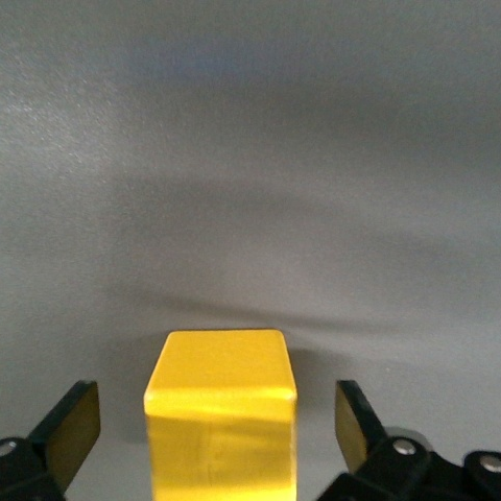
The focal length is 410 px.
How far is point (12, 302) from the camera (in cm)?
17.4
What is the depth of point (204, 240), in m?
0.17
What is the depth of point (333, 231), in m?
0.17
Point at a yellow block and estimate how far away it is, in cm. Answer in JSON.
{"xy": [219, 396], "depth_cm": 12.7}
